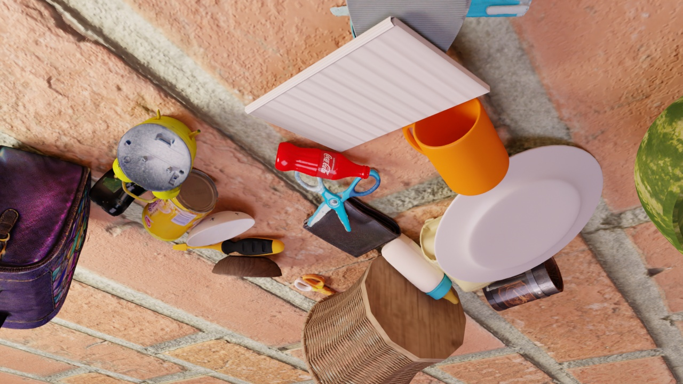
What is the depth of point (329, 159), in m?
0.600
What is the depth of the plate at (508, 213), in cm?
65.1
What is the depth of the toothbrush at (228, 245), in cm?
81.0
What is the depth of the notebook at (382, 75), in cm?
49.9
